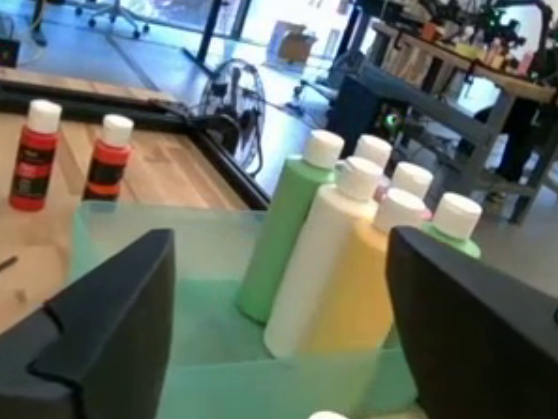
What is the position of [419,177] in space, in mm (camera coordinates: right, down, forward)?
(103, -25, 460)

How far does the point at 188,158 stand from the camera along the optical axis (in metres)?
0.785

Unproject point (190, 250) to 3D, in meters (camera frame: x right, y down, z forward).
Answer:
(-0.076, 0.034, 0.520)

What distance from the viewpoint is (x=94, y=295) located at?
7.7 centimetres

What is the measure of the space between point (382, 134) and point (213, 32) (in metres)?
1.977

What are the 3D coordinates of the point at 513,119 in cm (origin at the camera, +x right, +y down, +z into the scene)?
(133.2, -52.1, 354.1)

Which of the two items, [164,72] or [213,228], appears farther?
[164,72]

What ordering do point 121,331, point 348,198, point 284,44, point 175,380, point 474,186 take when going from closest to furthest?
1. point 121,331
2. point 175,380
3. point 348,198
4. point 474,186
5. point 284,44

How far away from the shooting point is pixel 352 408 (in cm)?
43.8

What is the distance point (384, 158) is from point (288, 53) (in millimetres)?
4901

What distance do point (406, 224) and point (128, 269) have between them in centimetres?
32.1

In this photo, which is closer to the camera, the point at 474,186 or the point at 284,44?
the point at 474,186

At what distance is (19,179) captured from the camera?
20.91 inches

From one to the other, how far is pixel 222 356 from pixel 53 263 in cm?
15.7

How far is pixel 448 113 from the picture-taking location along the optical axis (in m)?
3.447

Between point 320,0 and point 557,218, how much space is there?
2555 mm

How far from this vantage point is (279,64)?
511.5cm

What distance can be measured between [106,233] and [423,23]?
339.2cm

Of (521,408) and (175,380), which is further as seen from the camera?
(175,380)

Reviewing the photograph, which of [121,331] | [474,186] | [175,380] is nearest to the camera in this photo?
[121,331]

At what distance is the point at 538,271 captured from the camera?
10.412 feet

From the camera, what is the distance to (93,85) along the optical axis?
0.887 meters

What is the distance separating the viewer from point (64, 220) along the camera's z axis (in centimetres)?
55.2
